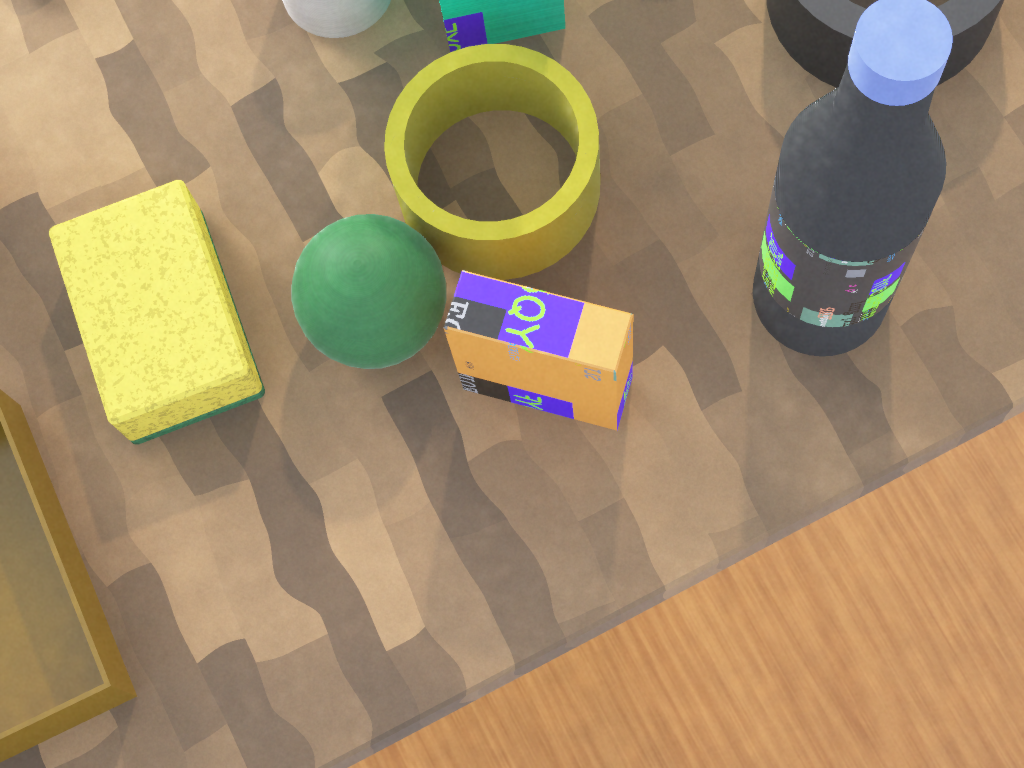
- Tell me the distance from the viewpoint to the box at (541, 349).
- Close to 649mm.
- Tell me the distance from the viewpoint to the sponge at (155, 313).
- Close to 716mm.
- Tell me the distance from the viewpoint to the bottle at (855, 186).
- Close to 578mm.
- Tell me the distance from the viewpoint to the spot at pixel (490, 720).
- Close to 1607mm.
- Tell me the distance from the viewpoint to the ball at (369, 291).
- Close to 684mm.
